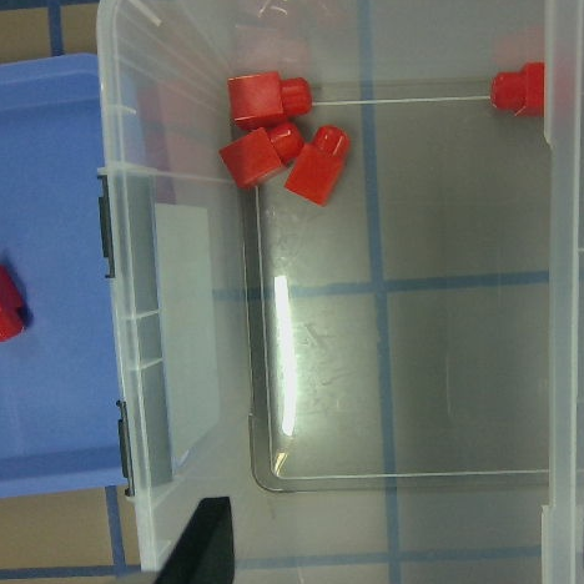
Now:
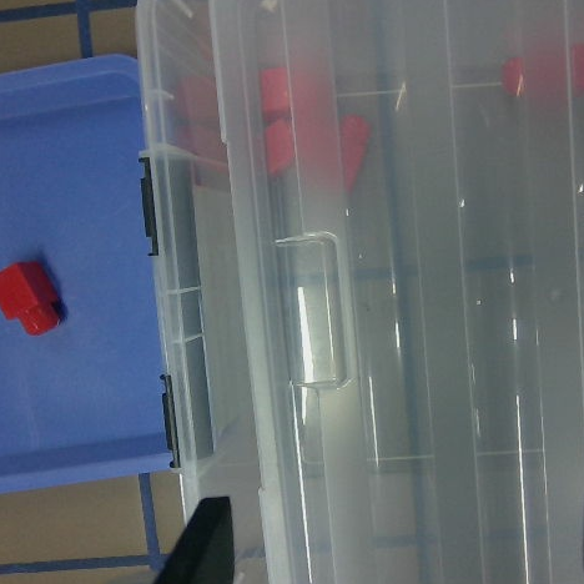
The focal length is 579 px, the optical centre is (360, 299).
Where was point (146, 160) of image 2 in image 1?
[104, 178]
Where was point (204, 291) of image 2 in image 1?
[163, 314]
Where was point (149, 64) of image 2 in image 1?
[108, 76]
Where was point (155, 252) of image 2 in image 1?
[111, 274]
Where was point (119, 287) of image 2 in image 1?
[87, 294]
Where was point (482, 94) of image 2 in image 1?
[468, 106]
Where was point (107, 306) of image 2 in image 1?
[75, 313]
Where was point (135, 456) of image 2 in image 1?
[101, 468]
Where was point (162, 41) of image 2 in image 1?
[123, 52]
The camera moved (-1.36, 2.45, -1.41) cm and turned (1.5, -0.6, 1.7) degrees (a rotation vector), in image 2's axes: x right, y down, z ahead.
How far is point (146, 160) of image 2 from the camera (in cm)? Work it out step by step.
Same point in image 1: (104, 178)
Lens distortion: small
With the camera's turn undone = (104, 178) rotated by (-1.5, 0.6, -1.7) degrees = (109, 202)
Shift in y = 202 - 160 = 42 px
Pixels from centre = 202 - 299 = -97 px
Depth = (focal length * move down - pixels from centre * move ahead) / shift = (579 * 2.45 - (-97) * (-1.41)) / 42 = (1418.55 - 136.77) / 42 = 1281.78 / 42 = 30.5 cm
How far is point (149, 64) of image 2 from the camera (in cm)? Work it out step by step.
Same point in image 1: (108, 76)
Lens distortion: small
With the camera's turn undone = (108, 76) rotated by (-1.5, 0.6, -1.7) degrees = (111, 102)
Shift in x = 111 - 149 = -38 px
Pixels from centre = 111 - 360 = -249 px
Depth = (focal length * move right - pixels from centre * move ahead) / shift = (579 * (-1.36) - (-249) * (-1.41)) / (-38) = (-787.44 - 351.09) / (-38) = -1138.53 / (-38) = 30.0 cm
